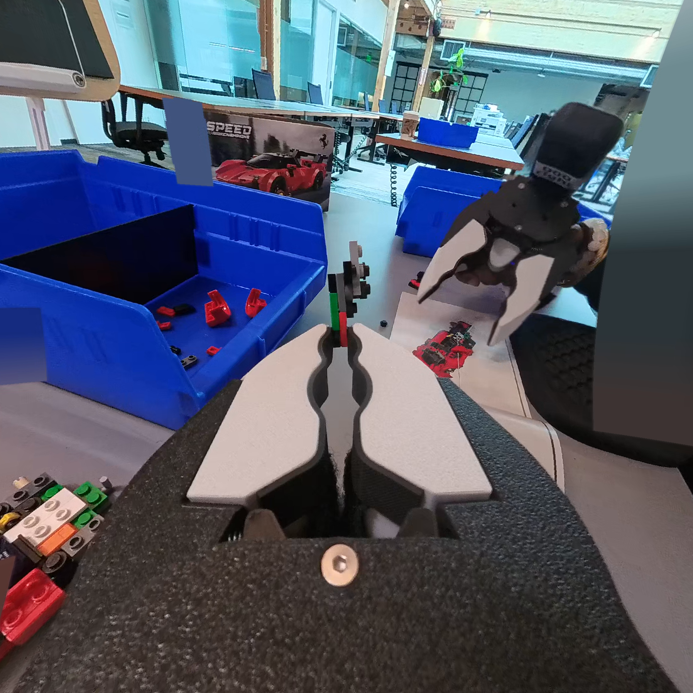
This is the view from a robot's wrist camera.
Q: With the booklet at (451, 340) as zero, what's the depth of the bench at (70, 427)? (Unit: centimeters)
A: Approximately -13.8 cm.
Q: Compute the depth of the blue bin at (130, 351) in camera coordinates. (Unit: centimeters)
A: About 14.6 cm from the camera.
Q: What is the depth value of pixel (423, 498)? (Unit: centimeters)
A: The depth is 6.4 cm.
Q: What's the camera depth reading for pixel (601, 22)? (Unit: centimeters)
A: 480.0 cm.
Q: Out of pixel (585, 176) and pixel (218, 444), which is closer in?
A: Pixel (218, 444) is closest.
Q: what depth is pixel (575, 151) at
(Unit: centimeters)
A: 21.9 cm or so.
